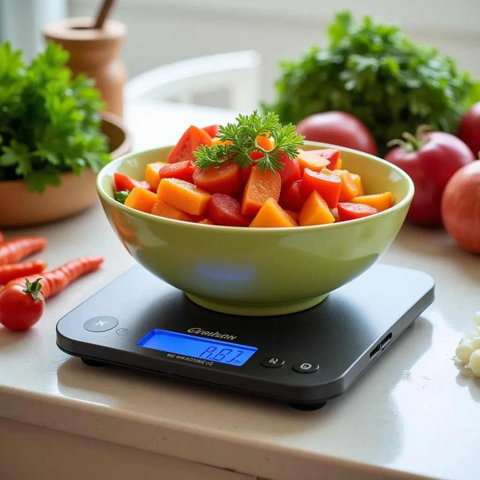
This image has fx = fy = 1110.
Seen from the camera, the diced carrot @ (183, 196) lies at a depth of 0.698 m.
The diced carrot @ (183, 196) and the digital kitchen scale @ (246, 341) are 0.100 m apart.
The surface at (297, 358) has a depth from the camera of 0.679 m.
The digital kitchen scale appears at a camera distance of 0.701 m.
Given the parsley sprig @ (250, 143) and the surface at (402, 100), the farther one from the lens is the surface at (402, 100).
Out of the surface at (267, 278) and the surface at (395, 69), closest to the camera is the surface at (267, 278).
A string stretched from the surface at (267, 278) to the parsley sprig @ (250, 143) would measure 0.088 m.
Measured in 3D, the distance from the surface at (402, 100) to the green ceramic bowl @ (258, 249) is 0.423 m.
